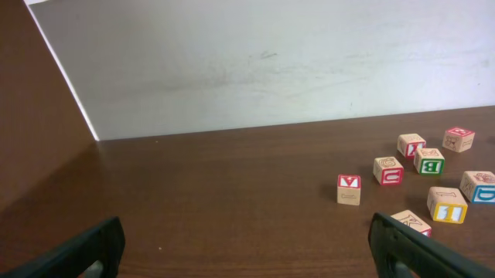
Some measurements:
Aligning the TCP with the Q-topped wooden cube at (445,203) requires a shift to the right.
The lateral shift required before the jaws line up with the red-faced cube at (387,167) is 20.7 centimetres to the right.
The depth of the red-faced cube at (387,167) is 37.0 centimetres.
Moving straight along its axis, the tool tip reaches the level of the Q-topped wooden cube at (445,203) after 16.2 centimetres.
